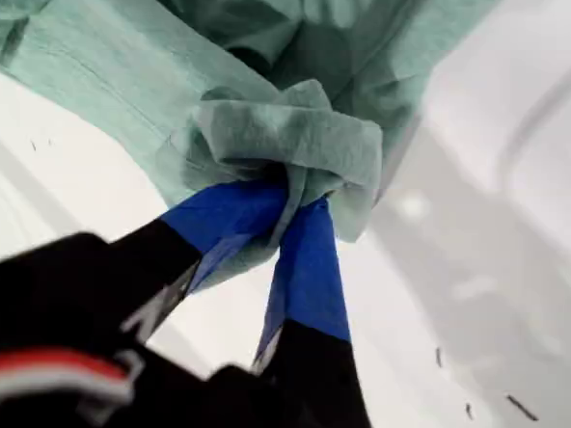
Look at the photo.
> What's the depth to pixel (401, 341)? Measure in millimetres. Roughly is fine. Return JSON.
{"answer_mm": 246}
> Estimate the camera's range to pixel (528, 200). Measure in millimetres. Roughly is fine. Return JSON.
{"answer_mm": 187}
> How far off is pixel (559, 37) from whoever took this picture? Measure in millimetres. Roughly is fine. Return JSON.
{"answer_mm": 166}
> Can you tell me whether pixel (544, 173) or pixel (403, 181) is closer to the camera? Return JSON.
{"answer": "pixel (544, 173)"}
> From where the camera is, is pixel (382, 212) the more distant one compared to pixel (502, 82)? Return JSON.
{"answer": true}
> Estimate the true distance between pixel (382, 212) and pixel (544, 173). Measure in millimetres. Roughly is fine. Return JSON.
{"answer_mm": 70}
